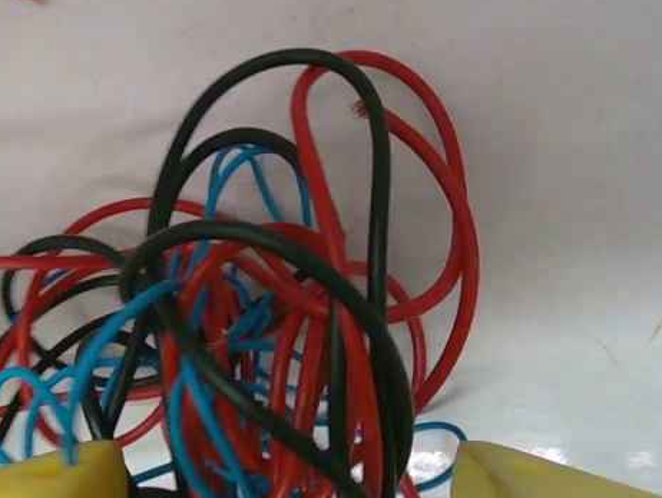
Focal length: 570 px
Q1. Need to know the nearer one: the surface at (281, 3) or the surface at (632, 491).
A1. the surface at (632, 491)

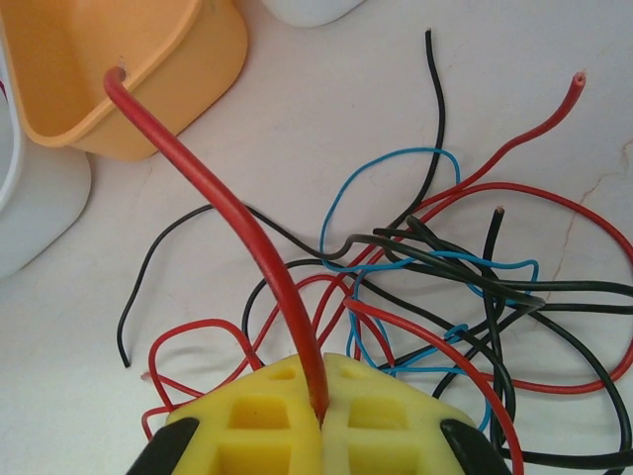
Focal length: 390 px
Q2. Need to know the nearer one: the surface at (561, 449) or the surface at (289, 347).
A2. the surface at (561, 449)

